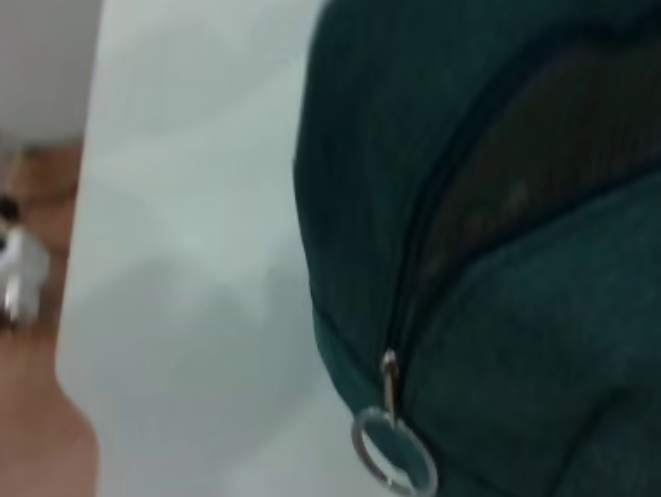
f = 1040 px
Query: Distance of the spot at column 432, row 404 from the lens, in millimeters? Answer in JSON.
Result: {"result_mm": 260}
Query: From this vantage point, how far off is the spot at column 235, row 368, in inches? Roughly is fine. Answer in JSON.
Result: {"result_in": 18}
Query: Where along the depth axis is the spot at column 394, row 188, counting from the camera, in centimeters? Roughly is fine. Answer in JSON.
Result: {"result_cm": 24}
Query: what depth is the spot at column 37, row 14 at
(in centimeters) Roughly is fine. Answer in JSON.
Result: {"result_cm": 177}
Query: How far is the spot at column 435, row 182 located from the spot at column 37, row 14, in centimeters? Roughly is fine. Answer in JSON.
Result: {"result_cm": 167}
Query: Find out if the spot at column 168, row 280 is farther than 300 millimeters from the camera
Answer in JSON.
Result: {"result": true}
